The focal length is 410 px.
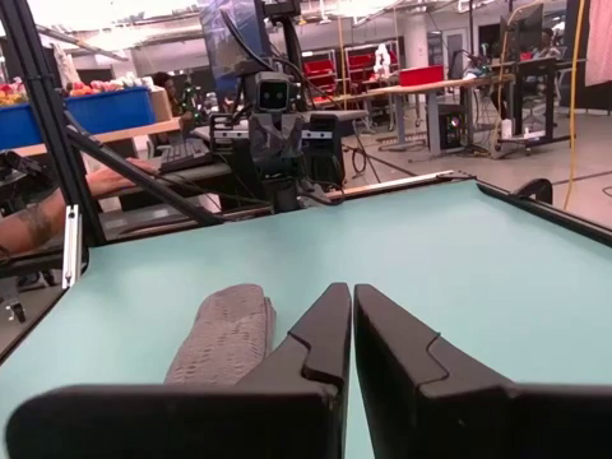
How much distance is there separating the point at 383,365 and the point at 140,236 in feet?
2.874

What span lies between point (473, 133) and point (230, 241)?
15.224ft

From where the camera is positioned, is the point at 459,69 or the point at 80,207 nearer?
the point at 80,207

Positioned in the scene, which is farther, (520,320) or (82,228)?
(82,228)

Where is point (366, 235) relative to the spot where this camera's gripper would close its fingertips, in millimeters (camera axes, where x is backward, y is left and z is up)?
(-569, -88, 9)

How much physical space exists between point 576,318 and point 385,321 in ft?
1.302

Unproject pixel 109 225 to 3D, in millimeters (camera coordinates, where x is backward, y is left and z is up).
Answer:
(-956, 456, 10)

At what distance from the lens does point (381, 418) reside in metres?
0.077

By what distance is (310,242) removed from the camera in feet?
2.242

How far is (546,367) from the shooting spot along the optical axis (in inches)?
13.06

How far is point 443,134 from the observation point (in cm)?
475.0

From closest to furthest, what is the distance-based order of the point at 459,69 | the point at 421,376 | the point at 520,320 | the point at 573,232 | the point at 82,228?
the point at 421,376 → the point at 520,320 → the point at 573,232 → the point at 82,228 → the point at 459,69

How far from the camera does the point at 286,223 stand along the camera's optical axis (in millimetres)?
795

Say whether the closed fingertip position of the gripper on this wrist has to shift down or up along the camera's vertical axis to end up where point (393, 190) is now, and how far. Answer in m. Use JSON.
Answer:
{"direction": "up", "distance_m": 0.104}

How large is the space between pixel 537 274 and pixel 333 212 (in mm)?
410

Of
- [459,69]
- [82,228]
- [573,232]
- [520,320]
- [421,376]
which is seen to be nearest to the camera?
[421,376]

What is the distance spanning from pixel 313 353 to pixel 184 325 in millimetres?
456

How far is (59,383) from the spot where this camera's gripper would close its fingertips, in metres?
0.427

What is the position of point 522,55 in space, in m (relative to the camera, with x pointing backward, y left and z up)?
(-4.343, -2.301, 1.853)

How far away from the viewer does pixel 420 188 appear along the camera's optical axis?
2.915 ft

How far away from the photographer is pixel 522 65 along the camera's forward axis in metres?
4.277

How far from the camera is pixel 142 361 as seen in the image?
43.1 cm

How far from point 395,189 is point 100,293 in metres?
0.609

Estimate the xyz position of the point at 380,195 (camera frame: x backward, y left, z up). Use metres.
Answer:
(-0.880, -0.159, 0.072)

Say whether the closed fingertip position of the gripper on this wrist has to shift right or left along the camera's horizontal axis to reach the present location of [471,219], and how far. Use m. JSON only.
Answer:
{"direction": "right", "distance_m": 0.257}

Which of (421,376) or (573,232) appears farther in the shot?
(573,232)

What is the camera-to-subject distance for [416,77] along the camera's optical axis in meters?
4.434
